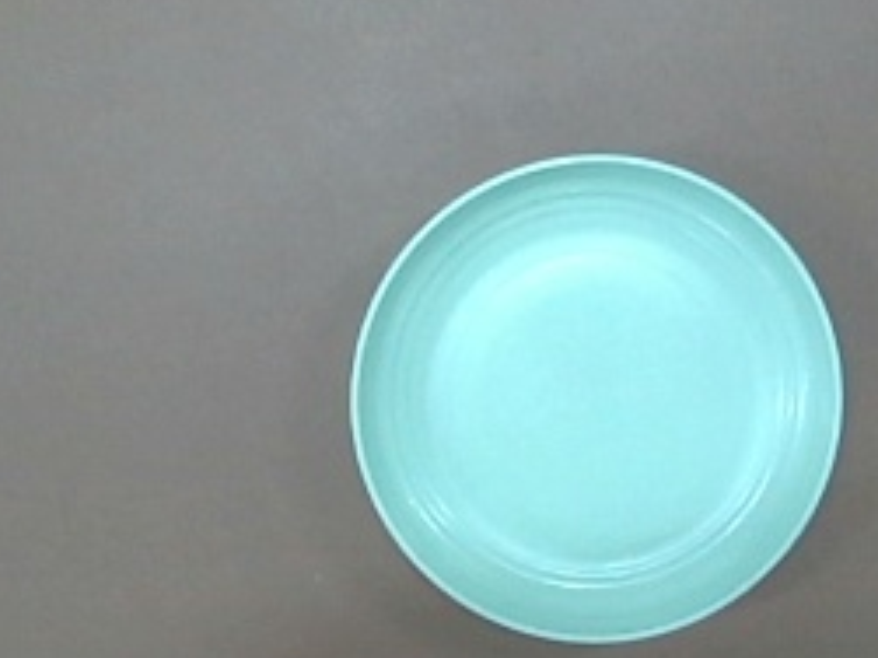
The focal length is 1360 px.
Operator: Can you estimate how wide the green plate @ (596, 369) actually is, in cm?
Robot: 19.6
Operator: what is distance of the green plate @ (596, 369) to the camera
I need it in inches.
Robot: 22.1
